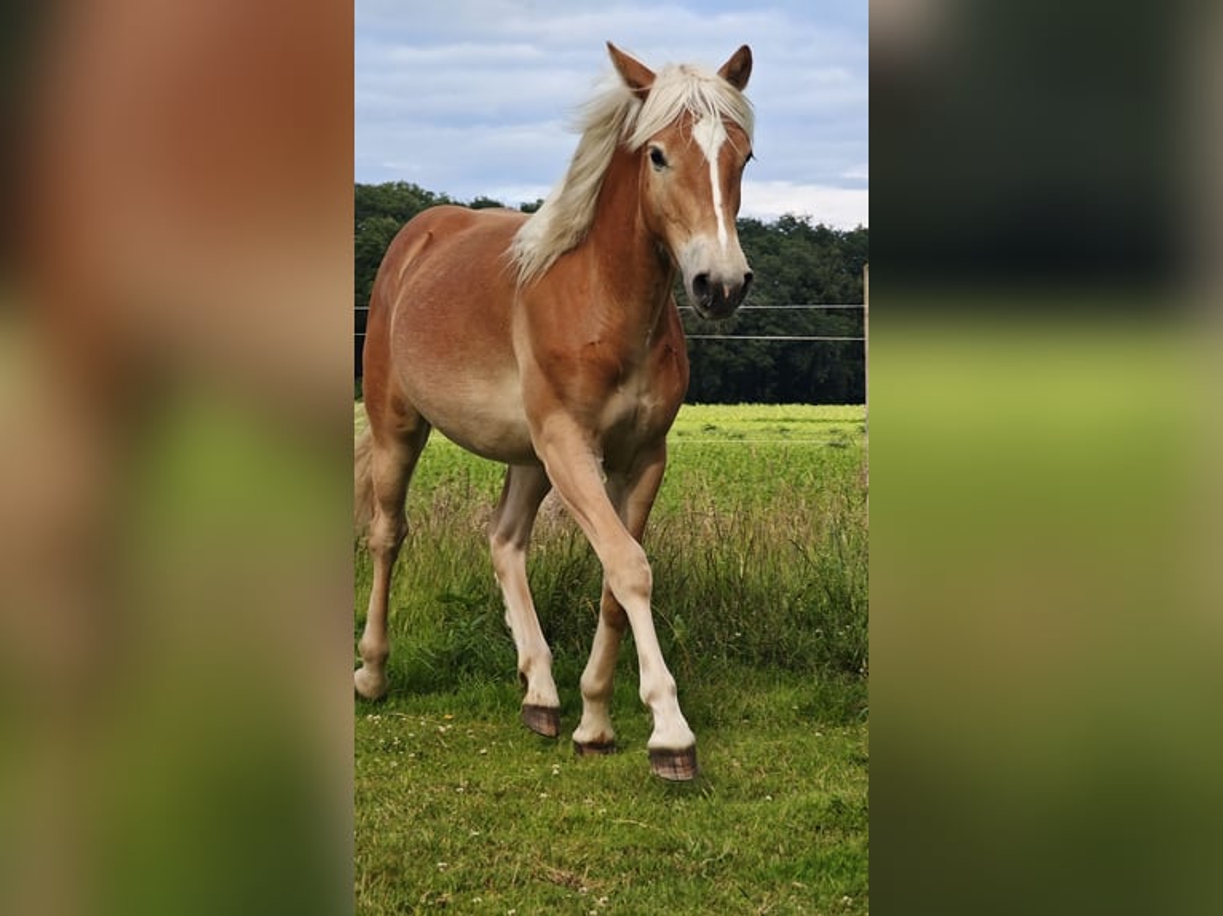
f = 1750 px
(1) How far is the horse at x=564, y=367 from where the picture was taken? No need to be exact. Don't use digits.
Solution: four hundred thirty-four centimetres
